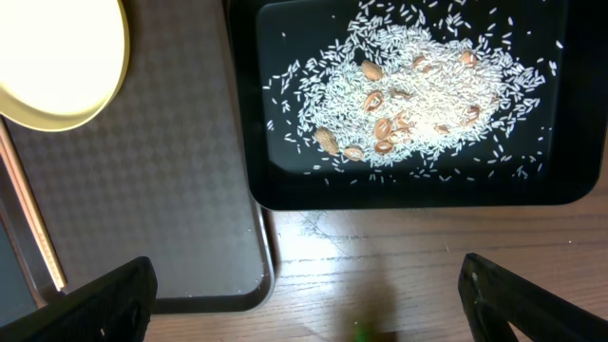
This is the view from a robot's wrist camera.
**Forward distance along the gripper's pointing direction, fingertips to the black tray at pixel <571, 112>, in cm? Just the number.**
17

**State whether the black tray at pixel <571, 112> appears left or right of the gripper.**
right

